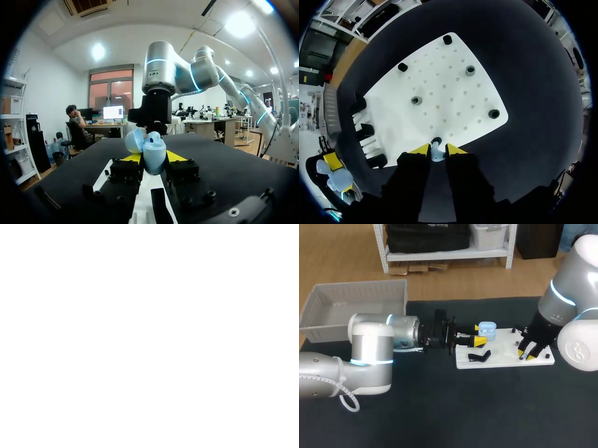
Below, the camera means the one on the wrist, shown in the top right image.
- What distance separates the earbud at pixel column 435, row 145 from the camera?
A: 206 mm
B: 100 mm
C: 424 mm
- B
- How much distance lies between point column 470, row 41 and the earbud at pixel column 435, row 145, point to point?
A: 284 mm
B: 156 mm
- B
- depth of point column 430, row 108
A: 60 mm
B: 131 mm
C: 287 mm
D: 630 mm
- B
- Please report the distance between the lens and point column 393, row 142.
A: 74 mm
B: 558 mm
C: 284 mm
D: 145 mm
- D
